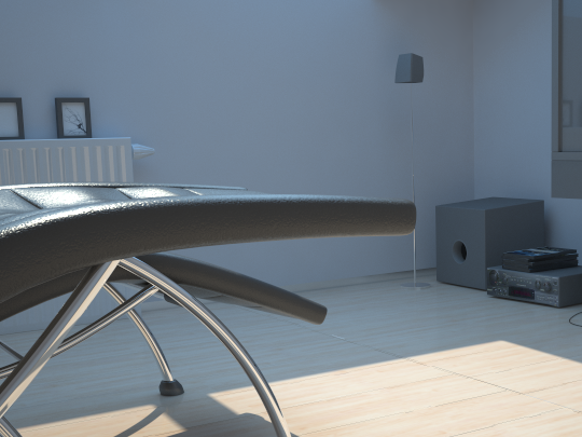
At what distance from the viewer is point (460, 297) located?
14.9ft

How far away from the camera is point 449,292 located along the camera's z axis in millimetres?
4674

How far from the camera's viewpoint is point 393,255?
5161mm

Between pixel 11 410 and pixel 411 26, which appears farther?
pixel 411 26

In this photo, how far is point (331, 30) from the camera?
16.1 feet

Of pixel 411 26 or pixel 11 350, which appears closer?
pixel 11 350

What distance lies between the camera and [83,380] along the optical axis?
10.6ft

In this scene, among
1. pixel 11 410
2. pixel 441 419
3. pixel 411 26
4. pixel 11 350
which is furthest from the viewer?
pixel 411 26

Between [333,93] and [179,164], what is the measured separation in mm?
914

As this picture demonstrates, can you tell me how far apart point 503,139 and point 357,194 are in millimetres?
877

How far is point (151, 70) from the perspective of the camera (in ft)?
14.6

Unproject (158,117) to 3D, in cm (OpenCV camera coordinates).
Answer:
(-60, -46, 448)

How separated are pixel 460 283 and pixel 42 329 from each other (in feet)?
6.69

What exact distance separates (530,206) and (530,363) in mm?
1728

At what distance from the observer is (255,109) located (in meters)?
4.71

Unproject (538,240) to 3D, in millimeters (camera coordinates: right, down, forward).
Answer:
(1267, 108, 4815)

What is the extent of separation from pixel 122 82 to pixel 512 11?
208 centimetres

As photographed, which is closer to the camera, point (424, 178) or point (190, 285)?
point (190, 285)

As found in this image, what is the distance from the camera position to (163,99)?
177 inches

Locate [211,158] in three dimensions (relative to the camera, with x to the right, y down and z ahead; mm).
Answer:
(-372, -284, 4617)

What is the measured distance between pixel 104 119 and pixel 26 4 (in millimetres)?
561

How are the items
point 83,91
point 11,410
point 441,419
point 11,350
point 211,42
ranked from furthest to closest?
1. point 211,42
2. point 83,91
3. point 11,410
4. point 441,419
5. point 11,350

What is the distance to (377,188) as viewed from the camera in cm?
508
